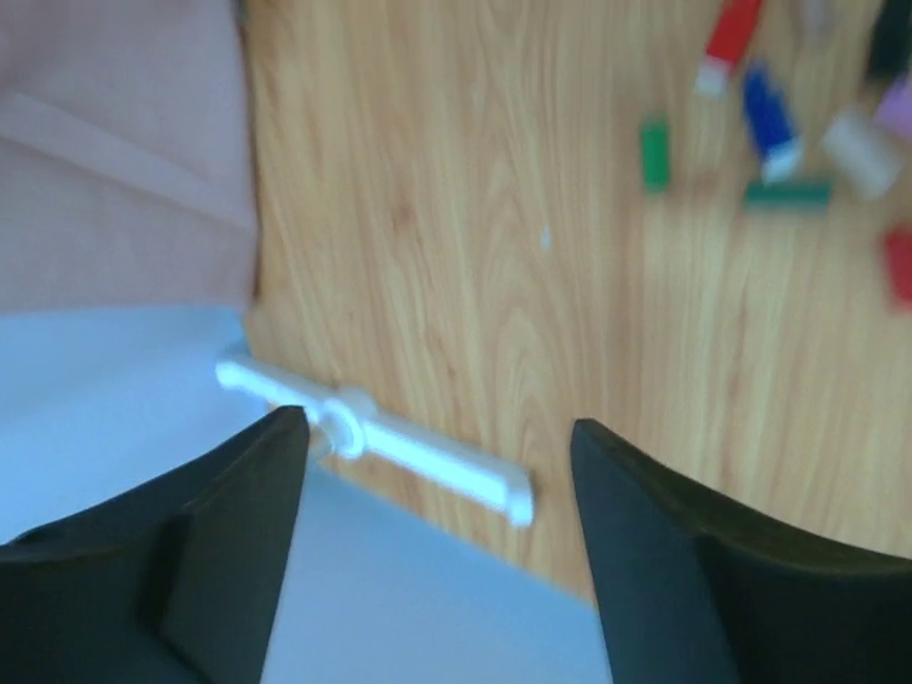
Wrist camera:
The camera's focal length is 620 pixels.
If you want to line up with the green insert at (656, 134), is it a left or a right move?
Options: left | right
right
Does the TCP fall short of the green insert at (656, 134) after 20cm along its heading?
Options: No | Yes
No
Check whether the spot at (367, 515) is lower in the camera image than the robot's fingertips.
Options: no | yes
yes
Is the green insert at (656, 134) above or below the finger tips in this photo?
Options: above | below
above
